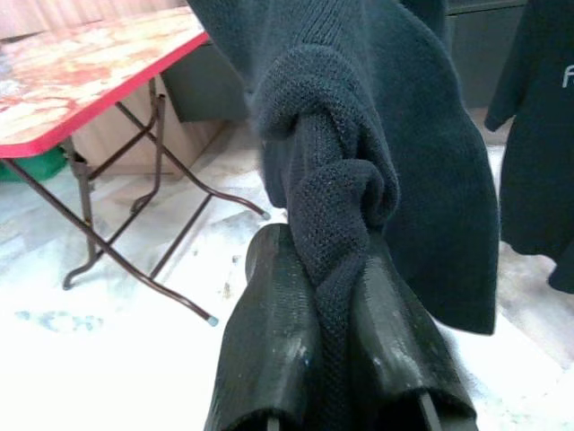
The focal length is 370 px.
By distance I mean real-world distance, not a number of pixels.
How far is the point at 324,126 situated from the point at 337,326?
0.037m

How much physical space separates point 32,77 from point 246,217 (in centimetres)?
74.6

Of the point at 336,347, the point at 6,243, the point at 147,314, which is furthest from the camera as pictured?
the point at 6,243

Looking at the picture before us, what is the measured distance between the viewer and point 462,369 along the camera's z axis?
81.3 centimetres

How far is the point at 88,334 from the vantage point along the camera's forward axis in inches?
40.24

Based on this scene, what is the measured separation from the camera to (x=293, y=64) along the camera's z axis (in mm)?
72

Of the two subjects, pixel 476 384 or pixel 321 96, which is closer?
pixel 321 96

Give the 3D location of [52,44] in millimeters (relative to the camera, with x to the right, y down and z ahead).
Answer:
(-618, -438, 930)

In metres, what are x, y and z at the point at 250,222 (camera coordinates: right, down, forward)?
(-0.146, 0.027, 1.282)

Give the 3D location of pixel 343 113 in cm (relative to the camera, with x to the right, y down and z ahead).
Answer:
(1.0, -1.9, 6.9)

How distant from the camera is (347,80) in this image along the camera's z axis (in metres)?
0.071

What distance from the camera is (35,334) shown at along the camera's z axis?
105.0 centimetres

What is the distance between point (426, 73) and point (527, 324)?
961mm

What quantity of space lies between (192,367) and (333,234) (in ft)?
3.124

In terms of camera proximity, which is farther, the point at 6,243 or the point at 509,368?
the point at 6,243

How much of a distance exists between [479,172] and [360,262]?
8.1 centimetres

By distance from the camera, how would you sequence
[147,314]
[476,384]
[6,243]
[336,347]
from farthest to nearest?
[6,243] > [147,314] > [476,384] > [336,347]

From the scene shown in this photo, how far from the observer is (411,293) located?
0.063 meters

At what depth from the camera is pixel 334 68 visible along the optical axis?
71 millimetres

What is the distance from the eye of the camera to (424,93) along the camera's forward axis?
12.2 cm

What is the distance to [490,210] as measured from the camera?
0.423ft

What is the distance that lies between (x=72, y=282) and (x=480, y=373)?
1.211 m
